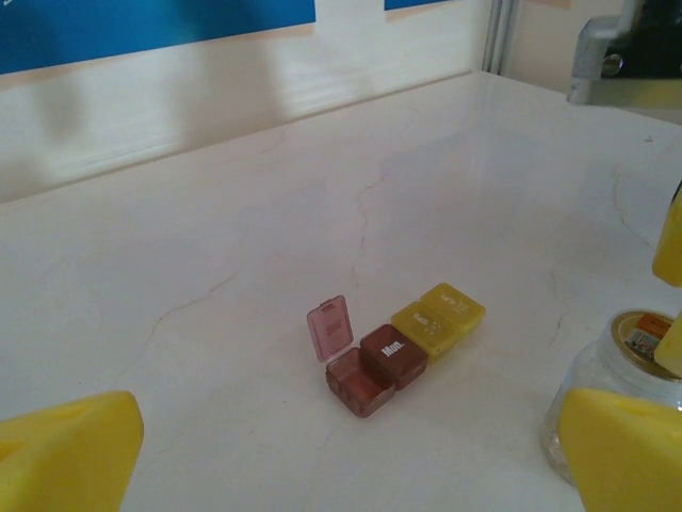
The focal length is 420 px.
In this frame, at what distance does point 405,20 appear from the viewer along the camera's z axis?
689 millimetres

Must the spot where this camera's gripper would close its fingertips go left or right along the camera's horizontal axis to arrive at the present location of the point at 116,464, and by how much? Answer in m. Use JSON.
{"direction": "left", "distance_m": 0.047}

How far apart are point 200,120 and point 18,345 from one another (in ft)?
1.219

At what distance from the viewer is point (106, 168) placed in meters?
0.538

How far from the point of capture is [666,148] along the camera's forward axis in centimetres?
52.6

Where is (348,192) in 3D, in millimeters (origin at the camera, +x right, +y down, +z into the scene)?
(8, -70, 467)

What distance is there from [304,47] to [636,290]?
525 millimetres

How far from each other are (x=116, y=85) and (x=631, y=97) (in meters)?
0.544

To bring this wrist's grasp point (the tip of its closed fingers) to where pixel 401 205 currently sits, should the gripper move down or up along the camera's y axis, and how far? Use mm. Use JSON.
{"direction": "up", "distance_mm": 88}

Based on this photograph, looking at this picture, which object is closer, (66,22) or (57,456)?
(57,456)

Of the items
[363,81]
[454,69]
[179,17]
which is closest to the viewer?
[179,17]

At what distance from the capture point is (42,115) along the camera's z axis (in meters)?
0.474

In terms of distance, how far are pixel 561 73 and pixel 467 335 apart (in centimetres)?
65.6

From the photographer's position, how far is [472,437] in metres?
0.242

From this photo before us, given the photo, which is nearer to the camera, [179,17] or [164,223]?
[164,223]

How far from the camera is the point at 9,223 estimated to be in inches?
17.50

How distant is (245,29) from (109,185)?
0.886 feet

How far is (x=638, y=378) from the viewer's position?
0.167 m

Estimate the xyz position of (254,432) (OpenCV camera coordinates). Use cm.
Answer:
(-5.2, 10.6, 25.0)

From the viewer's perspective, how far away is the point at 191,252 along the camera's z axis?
0.393m

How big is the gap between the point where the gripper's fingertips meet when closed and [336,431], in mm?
170

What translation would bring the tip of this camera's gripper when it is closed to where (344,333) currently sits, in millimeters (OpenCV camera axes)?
(0, 14, 171)

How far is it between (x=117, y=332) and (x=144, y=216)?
0.550ft

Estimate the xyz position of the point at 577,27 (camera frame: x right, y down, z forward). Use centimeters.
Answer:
(39.5, -38.2, 69.5)

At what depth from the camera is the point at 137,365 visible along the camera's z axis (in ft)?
0.961

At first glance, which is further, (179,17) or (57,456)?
(179,17)

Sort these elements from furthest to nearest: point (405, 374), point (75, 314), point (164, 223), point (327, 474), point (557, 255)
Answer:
point (164, 223) > point (557, 255) > point (75, 314) > point (405, 374) > point (327, 474)
